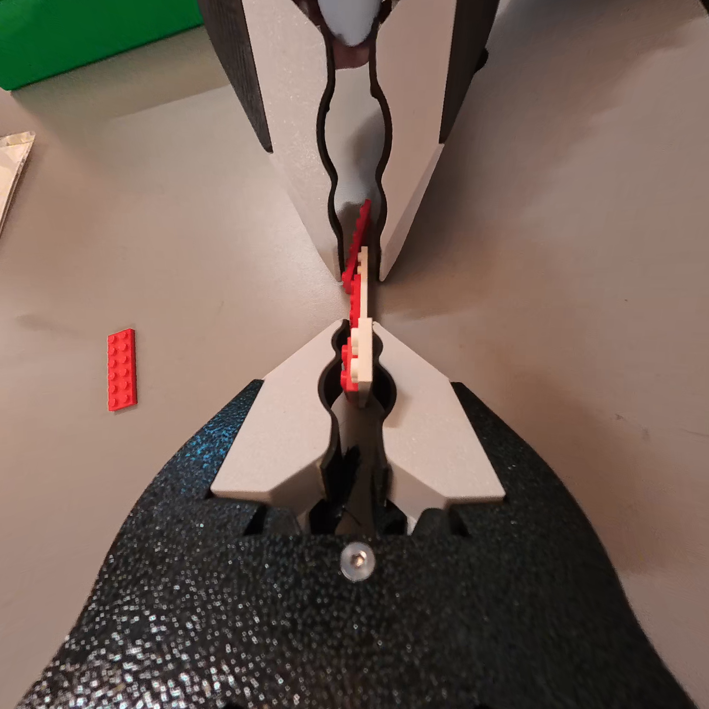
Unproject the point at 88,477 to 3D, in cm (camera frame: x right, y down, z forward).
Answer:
(-15.0, 6.9, 16.8)

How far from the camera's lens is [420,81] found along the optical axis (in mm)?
104

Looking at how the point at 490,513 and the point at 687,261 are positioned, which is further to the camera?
the point at 687,261

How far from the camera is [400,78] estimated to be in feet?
0.34

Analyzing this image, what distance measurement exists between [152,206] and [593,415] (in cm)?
29.2

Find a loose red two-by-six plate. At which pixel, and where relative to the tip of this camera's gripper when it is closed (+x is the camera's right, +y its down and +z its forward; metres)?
(122, 370), offset (-0.138, 0.025, 0.024)

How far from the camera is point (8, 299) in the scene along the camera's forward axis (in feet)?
0.71

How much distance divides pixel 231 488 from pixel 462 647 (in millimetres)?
49

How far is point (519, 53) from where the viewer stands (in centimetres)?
18.2

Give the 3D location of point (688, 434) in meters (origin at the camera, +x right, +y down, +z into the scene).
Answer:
(0.134, 0.032, 0.119)

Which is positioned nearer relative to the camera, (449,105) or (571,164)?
(449,105)

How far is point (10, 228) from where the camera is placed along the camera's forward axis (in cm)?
23.8

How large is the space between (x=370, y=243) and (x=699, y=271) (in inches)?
5.98

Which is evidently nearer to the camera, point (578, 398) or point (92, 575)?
point (578, 398)

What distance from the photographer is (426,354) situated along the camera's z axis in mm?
148

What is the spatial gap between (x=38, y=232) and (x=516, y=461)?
0.34 meters

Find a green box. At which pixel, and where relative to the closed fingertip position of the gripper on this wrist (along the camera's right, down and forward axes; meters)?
[76,38], offset (-0.238, -0.255, 0.103)

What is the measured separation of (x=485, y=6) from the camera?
3.65 inches

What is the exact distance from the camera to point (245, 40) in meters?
0.10
